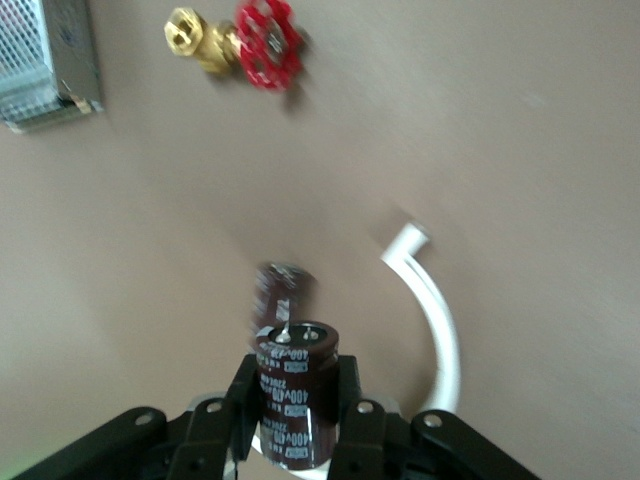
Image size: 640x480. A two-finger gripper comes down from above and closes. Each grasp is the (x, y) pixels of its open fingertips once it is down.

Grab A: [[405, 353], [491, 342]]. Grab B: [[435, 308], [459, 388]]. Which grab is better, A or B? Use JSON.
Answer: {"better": "A", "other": "too_narrow"}

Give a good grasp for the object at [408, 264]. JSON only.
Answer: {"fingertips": [[409, 315], [466, 302]]}

